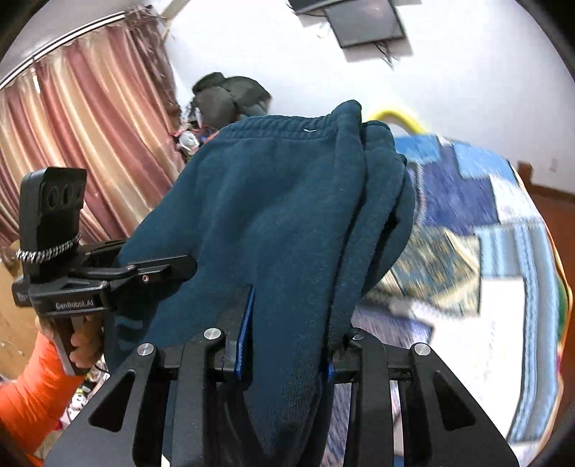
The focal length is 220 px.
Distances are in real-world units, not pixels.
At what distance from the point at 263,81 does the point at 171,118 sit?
88.8 cm

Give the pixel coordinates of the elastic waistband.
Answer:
(280, 128)

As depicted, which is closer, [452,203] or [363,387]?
[363,387]

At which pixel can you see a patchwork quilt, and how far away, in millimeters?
(467, 215), 352 millimeters

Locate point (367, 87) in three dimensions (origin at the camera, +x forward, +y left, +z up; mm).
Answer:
(1044, -528, 919)

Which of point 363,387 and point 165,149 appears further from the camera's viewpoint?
point 165,149

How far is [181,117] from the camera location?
1.637 metres

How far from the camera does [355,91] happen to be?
3.622 feet

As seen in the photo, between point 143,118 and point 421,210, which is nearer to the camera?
point 421,210

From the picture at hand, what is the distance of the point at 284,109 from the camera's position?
145.6 centimetres

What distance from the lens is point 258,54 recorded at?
1174 millimetres

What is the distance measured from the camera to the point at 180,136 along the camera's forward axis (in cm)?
162.5

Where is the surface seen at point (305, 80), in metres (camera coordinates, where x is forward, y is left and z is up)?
(1.207, -0.163, 1.057)

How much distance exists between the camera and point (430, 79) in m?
0.785

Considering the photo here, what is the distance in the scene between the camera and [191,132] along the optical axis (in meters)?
1.644

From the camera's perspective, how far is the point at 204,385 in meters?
0.052

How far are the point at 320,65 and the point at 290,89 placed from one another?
11.73 inches

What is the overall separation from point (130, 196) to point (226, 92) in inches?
40.47

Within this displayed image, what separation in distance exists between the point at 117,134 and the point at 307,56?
146.7 centimetres
